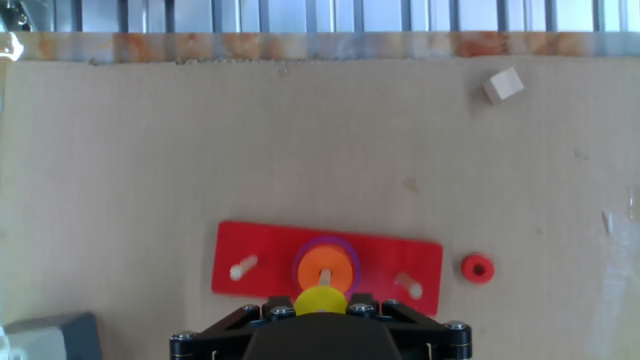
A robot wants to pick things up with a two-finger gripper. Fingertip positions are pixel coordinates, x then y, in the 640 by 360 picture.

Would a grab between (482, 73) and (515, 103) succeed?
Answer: Yes

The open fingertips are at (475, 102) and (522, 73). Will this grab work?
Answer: Yes

